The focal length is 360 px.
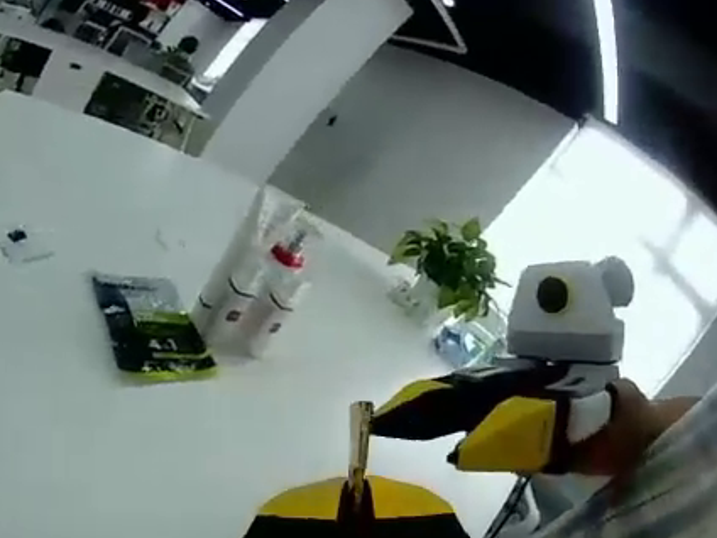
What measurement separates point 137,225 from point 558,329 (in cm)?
54.1

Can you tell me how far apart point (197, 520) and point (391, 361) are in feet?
1.773

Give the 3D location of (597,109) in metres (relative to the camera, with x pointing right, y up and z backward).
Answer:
(1.925, 1.372, -2.224)

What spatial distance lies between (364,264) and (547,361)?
1078 millimetres

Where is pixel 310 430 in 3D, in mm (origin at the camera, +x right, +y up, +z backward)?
(-54, -179, -368)

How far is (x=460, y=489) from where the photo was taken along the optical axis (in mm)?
451

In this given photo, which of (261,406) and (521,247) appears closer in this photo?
(261,406)

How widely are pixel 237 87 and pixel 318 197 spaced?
4.351ft

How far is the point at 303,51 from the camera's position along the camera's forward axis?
2316 mm

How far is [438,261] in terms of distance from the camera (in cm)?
112.4

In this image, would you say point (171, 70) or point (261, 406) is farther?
point (171, 70)

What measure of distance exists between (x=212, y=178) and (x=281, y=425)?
0.779m

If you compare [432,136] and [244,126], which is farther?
[432,136]

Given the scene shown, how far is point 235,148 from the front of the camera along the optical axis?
2563 millimetres

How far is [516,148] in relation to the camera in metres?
2.527

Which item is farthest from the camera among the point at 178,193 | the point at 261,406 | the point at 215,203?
the point at 215,203

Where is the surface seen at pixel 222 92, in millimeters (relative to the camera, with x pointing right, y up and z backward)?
(-1068, 1455, -2484)

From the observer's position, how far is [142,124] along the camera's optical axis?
2.724 metres

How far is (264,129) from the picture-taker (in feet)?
8.528

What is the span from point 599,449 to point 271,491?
0.863ft

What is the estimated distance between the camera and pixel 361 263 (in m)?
1.262

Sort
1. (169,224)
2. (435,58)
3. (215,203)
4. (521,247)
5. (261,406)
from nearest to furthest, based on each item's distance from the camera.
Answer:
1. (261,406)
2. (169,224)
3. (215,203)
4. (521,247)
5. (435,58)

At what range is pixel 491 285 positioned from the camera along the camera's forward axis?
1128 mm
